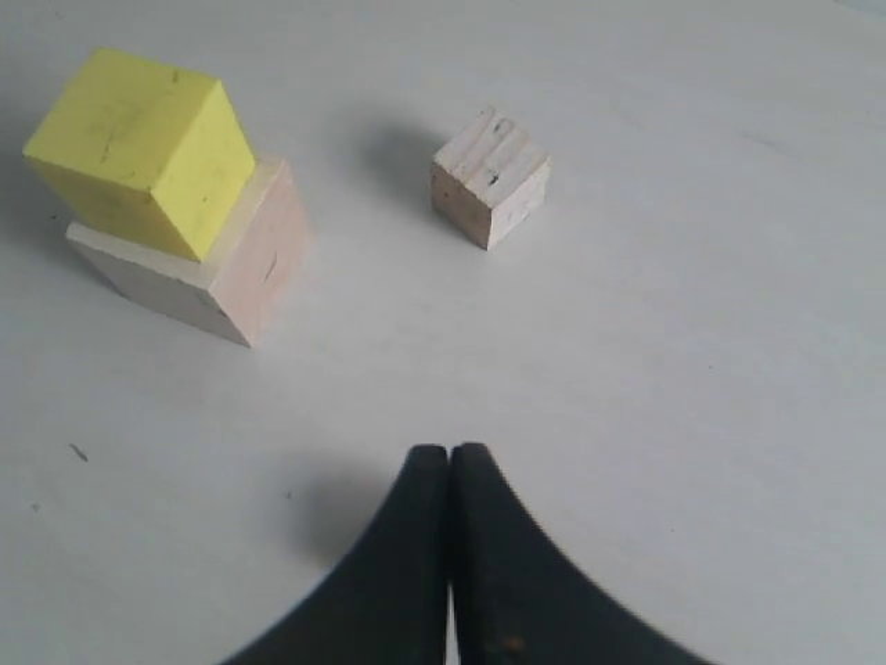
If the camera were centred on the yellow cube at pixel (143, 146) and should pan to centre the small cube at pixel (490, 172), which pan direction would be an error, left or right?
left
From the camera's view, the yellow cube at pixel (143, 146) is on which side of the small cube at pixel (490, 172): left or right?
left
